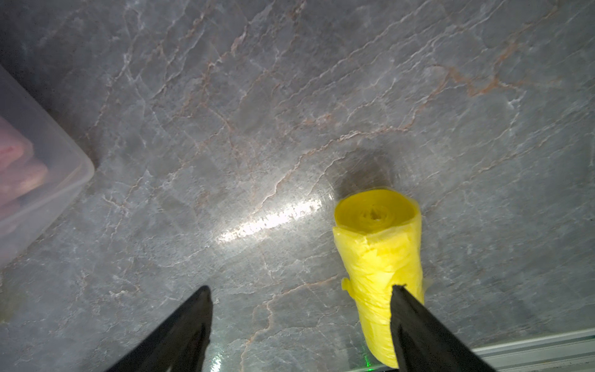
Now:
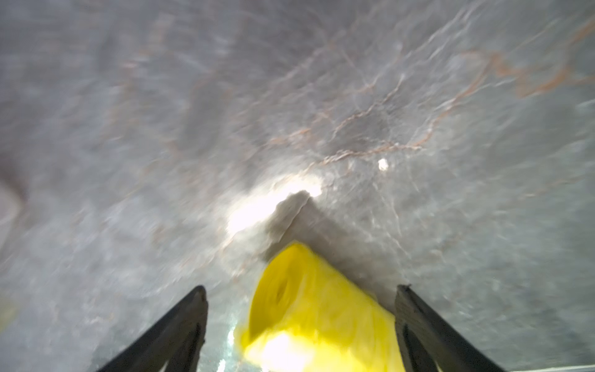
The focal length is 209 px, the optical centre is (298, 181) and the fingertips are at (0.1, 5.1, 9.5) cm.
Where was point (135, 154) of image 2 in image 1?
[199, 130]
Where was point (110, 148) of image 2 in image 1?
[179, 125]
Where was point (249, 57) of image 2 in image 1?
[294, 62]
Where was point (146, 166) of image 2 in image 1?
[205, 140]
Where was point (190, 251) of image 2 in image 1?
[225, 216]
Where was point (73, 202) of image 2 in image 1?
[136, 170]
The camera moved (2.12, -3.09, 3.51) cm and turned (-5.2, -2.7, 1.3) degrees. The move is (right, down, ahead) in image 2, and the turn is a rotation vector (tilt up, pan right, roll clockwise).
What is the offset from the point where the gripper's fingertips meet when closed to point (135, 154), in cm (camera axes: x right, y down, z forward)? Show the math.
Match in image 1: (199, 130)
Lens distortion: small
Corrected for the turn = (199, 130) rotated by (5.2, 2.7, -1.3) degrees = (207, 113)
Parallax in x = 207 − 135 = 72 px
Pixels from centre = 207 − 298 = -91 px
Depth = (focal length × move right − pixels from centre × move ahead) ÷ parallax = (209 × 2.12 − (-91) × 3.51) ÷ 72 = (443.08 − (-319.41)) ÷ 72 = 762.49 ÷ 72 = 10.6 cm
Right of the camera = (x − centre x) × depth ÷ focal length = (135 − 298) × 10.6 ÷ 209 = -8.3 cm
Down from the camera = (y − centre y) × depth ÷ focal length = (154 − 181) × 10.6 ÷ 209 = -1.4 cm
Offset = (right, down, depth) − fingertips = (-8.3, -1.4, 10.6) − (0.1, 5.1, 9.5) = (-8.4, -6.5, 1.1) cm
Between the fingers? no
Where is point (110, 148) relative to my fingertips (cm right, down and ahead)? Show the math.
Match in image 1: (179, 125)
Lens distortion: small
Corrected for the turn = (179, 125) rotated by (5.2, 2.7, -1.3) degrees = (187, 108)
Parallax in x = 187 − 110 = 77 px
Pixels from centre = 187 − 298 = -111 px
Depth = (focal length × move right − pixels from centre × move ahead) ÷ parallax = (209 × 2.12 − (-111) × 3.51) ÷ 77 = (443.08 − (-389.61)) ÷ 77 = 832.69 ÷ 77 = 10.8 cm
Right of the camera = (x − centre x) × depth ÷ focal length = (110 − 298) × 10.8 ÷ 209 = -9.7 cm
Down from the camera = (y − centre y) × depth ÷ focal length = (148 − 181) × 10.8 ÷ 209 = -1.7 cm
Offset = (right, down, depth) − fingertips = (-9.7, -1.7, 10.8) − (0.1, 5.1, 9.5) = (-9.8, -6.8, 1.3) cm
Between the fingers? no
